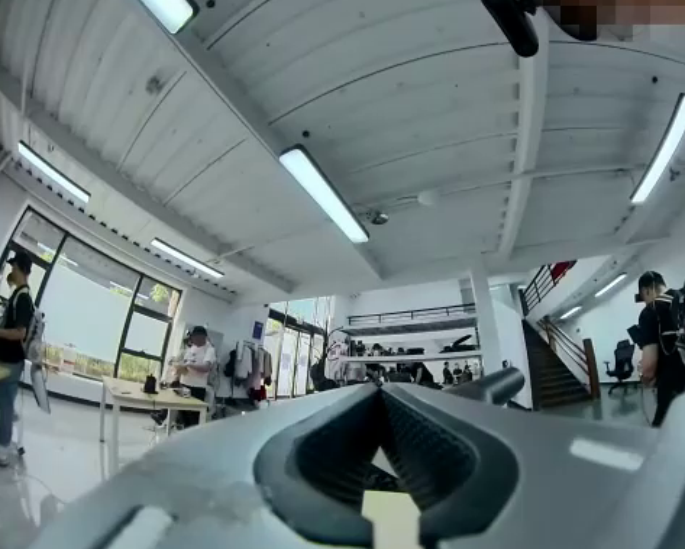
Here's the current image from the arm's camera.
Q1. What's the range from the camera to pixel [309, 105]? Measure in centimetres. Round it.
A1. 111

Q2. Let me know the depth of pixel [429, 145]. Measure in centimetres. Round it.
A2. 126

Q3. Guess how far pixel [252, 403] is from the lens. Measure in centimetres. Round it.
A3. 370

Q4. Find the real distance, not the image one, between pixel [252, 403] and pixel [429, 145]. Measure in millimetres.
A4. 4700

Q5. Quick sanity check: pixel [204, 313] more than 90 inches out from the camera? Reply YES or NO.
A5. YES

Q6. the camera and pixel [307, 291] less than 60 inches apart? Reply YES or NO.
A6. NO

